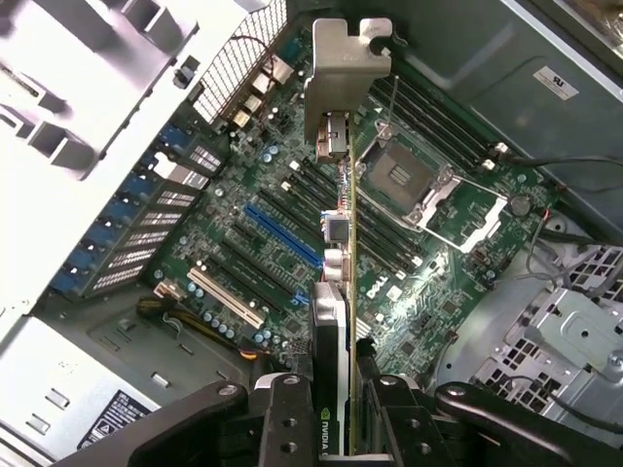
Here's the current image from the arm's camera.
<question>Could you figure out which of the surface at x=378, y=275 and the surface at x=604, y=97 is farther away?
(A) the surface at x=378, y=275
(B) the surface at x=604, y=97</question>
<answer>(A)</answer>
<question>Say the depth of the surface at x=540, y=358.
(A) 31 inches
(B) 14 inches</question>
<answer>(B)</answer>
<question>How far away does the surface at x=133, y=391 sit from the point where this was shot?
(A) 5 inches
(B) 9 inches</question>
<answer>(B)</answer>
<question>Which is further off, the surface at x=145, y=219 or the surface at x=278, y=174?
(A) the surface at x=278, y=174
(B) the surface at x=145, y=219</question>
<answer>(A)</answer>
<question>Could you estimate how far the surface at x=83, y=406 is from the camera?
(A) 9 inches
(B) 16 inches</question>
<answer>(A)</answer>
